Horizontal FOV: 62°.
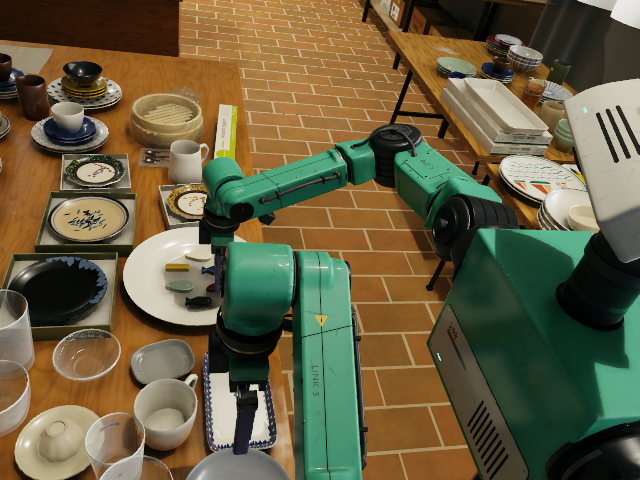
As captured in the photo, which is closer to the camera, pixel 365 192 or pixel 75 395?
pixel 75 395

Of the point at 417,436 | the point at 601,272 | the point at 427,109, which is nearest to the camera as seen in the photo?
the point at 601,272

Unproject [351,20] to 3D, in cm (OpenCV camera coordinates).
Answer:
(28.7, -200.3, 489.9)

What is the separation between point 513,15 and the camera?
3786 millimetres

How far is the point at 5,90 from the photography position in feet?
4.92

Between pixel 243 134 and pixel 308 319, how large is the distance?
1.18 metres

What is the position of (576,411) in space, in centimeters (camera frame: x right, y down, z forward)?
(21.9, 14.7, 45.9)

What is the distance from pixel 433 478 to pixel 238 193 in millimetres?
1190

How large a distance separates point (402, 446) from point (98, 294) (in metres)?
1.10

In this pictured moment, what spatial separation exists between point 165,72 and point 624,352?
168.0cm

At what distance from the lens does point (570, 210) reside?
1359mm

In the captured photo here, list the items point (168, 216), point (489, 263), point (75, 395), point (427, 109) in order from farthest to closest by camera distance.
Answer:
point (427, 109), point (168, 216), point (75, 395), point (489, 263)

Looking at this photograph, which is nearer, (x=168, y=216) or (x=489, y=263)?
(x=489, y=263)

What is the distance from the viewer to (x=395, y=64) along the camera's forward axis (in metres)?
4.11

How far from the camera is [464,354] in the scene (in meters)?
0.64

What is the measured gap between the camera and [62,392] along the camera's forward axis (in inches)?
33.83

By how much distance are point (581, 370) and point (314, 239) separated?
1926 millimetres

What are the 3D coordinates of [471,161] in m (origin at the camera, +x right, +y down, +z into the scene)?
(0.903, -0.468, 3.200)

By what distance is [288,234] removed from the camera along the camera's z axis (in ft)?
7.80

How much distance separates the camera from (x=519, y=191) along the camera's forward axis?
5.071 feet

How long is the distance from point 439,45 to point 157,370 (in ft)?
7.09

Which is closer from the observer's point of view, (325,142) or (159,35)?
(159,35)

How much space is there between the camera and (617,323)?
0.53m
